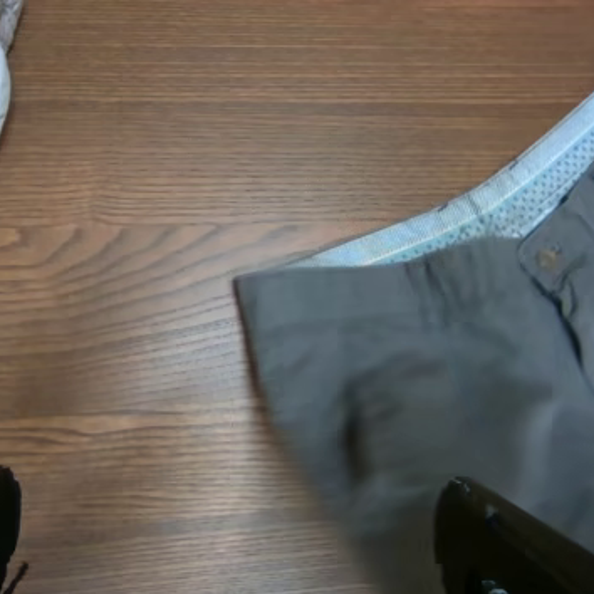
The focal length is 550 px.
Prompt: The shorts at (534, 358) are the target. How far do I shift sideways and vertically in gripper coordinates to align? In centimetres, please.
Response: Right by 21.7 centimeters and down by 13.5 centimeters.

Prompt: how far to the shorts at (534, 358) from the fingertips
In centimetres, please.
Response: 36.6 centimeters.

